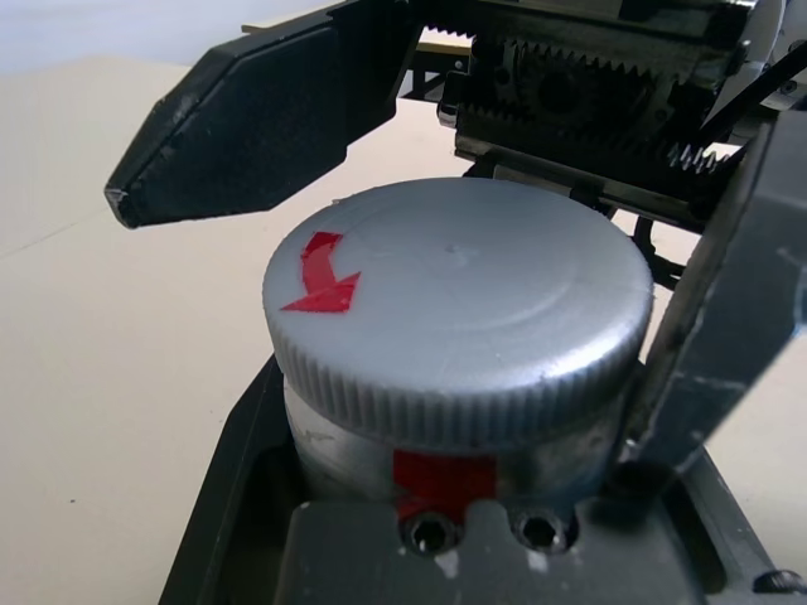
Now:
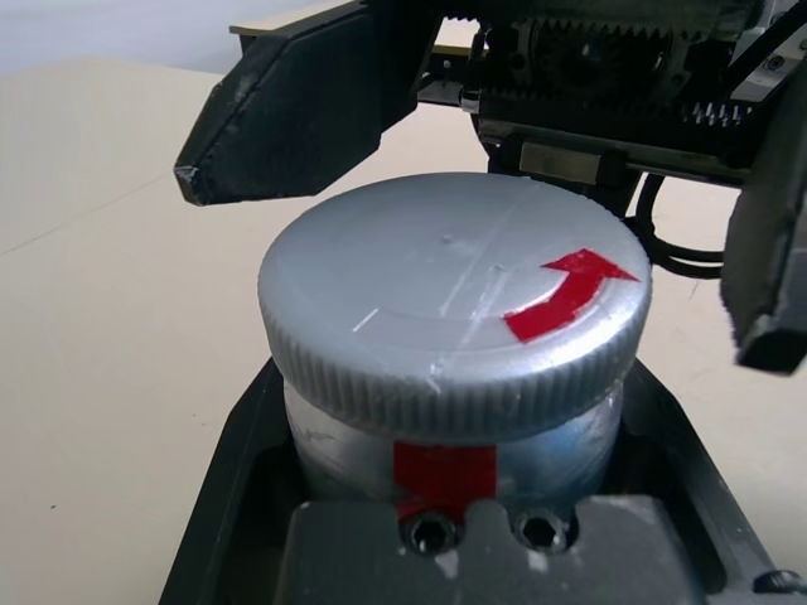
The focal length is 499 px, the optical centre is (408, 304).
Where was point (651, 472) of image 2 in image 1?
on the gripper
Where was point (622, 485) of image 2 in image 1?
on the gripper
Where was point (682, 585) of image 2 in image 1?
on the gripper
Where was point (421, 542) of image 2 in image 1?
on the gripper
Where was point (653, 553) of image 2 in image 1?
on the gripper
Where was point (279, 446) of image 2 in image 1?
on the gripper
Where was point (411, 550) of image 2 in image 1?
on the gripper
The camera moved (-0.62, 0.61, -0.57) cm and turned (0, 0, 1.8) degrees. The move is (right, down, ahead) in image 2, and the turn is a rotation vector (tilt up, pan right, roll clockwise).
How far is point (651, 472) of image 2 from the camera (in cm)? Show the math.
Match in image 1: it moves with the camera, so can't triangulate
Depth by eye: about 7.8 cm
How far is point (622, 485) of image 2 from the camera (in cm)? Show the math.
Match in image 1: it moves with the camera, so can't triangulate
Depth by eye: about 8.4 cm
